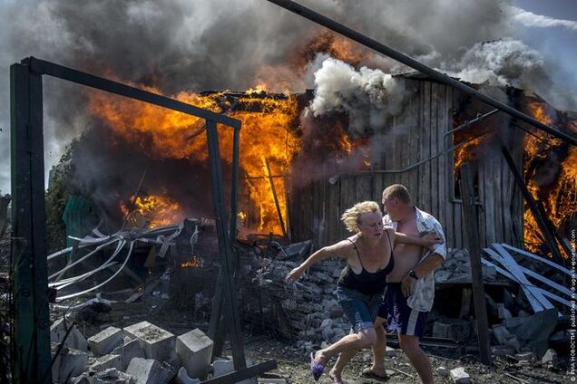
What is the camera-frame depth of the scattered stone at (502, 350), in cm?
675.0
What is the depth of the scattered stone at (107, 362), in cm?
452.1
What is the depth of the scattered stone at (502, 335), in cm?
717.2
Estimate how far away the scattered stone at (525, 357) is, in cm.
646.5
